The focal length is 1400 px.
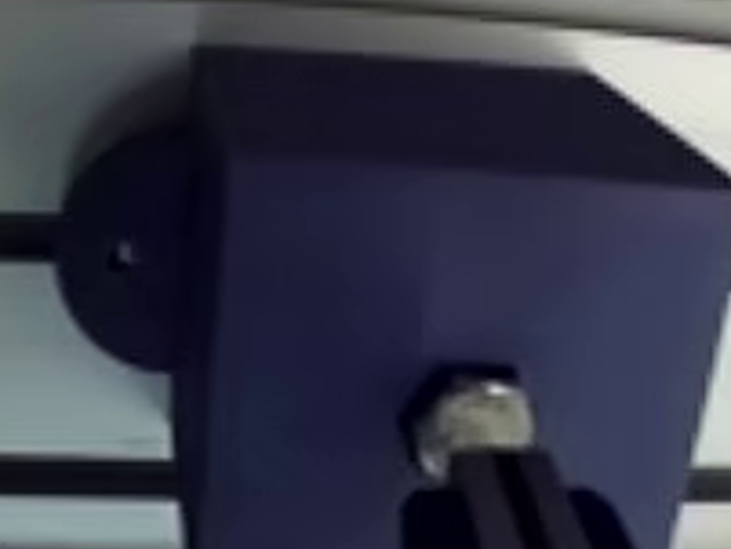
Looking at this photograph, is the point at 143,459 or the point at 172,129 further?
the point at 143,459

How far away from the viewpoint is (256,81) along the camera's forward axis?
218 mm

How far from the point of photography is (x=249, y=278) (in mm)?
185

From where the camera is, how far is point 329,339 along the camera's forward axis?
191mm

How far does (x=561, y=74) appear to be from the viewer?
25.2 centimetres

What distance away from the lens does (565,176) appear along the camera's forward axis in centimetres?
19.1

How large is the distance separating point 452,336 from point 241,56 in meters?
0.071

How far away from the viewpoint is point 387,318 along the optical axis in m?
0.191

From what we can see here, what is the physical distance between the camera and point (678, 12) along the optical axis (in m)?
0.264

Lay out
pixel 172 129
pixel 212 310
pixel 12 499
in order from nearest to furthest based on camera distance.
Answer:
pixel 212 310
pixel 172 129
pixel 12 499

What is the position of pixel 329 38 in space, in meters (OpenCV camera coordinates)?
(-0.006, -0.042, 0.247)

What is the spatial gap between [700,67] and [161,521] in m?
0.139

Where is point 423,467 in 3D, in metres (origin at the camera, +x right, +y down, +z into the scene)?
(0.008, 0.027, 0.194)

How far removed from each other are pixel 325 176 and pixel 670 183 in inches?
1.96

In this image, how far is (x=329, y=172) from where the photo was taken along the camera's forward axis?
0.599ft

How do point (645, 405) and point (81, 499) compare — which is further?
point (81, 499)

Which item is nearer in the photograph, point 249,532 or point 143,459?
point 249,532

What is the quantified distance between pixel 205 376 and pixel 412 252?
3.3 cm

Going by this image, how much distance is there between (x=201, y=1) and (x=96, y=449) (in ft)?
0.293

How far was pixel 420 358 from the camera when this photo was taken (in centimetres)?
19.4

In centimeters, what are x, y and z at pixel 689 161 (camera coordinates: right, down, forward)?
(4.9, -1.7, 20.6)

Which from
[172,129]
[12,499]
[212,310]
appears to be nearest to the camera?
[212,310]

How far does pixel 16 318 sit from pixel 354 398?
0.289 feet
